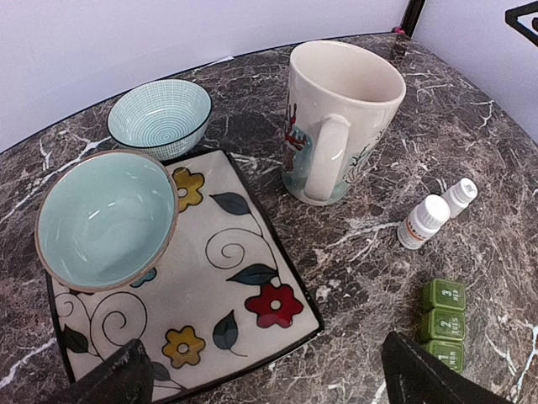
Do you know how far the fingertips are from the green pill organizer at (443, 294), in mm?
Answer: 208 millimeters
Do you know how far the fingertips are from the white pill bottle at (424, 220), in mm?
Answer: 206 millimeters
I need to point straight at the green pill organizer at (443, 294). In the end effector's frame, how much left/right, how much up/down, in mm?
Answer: 162 millimeters to the right, 77 millimeters down
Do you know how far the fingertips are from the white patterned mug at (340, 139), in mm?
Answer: 130 millimeters
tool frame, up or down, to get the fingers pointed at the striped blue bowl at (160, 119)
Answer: up
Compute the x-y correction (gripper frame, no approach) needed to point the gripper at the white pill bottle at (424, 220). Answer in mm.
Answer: 144 millimeters to the right, 22 millimeters down
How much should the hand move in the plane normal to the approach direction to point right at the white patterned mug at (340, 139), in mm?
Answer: 45 millimeters to the right, 54 millimeters up
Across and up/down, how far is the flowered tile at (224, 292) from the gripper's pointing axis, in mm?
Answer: 33 millimeters to the left, 72 millimeters down
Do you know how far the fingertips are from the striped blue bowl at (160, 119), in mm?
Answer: 285 millimeters
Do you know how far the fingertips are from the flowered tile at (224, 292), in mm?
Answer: 140 millimeters
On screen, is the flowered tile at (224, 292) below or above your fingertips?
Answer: above
